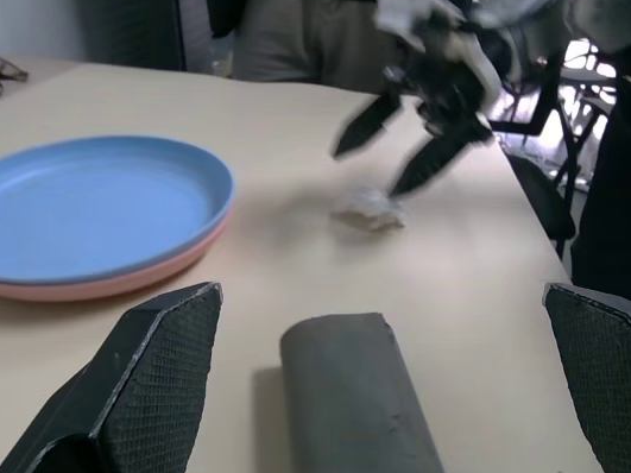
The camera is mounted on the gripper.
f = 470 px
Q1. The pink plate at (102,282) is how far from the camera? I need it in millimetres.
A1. 264 mm from the camera.

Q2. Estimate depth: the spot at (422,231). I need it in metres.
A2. Estimated at 0.376 m.

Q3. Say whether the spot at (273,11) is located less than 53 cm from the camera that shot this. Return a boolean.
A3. False

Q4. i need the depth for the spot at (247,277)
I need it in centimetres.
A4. About 31.4 cm from the camera.

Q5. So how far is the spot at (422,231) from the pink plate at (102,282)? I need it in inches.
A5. Approximately 9.3 in.

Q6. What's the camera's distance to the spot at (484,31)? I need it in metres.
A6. About 0.306 m.

